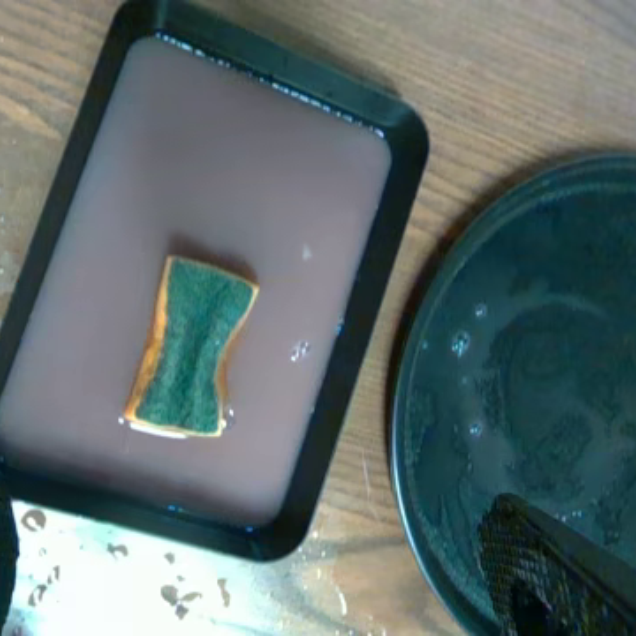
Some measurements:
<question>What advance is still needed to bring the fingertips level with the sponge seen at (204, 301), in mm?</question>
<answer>219</answer>
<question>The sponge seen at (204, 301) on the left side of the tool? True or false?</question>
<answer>true</answer>
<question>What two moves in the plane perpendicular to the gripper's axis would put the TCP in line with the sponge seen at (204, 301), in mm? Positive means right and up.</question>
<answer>(-25, -59)</answer>
